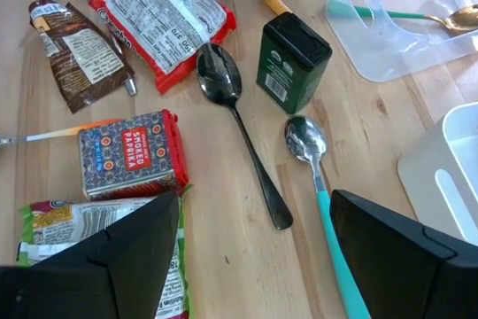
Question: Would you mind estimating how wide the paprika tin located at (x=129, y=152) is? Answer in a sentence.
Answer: The paprika tin located at (x=129, y=152) has a width of 8.3 cm.

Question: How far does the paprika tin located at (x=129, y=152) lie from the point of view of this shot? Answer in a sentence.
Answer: In camera coordinates, the paprika tin located at (x=129, y=152) has a depth of 24.2 cm.

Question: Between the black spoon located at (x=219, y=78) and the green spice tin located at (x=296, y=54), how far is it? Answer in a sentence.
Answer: The distance separating the green spice tin located at (x=296, y=54) and the black spoon located at (x=219, y=78) is roughly 9.3 cm.

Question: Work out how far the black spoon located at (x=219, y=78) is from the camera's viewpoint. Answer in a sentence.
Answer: Along the camera's viewing axis, the black spoon located at (x=219, y=78) is 29.8 cm out.

